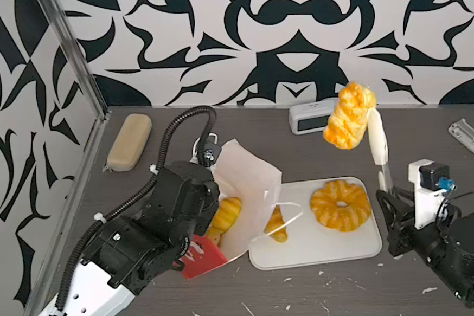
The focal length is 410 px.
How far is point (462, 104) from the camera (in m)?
1.270
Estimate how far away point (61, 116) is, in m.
1.075
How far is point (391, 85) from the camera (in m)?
1.226
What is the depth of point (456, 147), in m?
1.147
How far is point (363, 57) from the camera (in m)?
1.152
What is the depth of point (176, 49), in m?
1.115
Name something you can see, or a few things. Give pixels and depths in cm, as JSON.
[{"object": "small white device", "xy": [462, 130], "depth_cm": 116.2}, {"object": "beige glasses case", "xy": [133, 133], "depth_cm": 111.8}]
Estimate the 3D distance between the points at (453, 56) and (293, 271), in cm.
73.8
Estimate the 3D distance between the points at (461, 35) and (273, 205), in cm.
71.9
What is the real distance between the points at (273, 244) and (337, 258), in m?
0.147
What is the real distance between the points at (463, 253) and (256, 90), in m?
0.862
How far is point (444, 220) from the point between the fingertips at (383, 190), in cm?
10.6
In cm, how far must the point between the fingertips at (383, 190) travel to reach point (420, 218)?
11.1
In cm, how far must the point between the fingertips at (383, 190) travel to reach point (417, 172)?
12.1
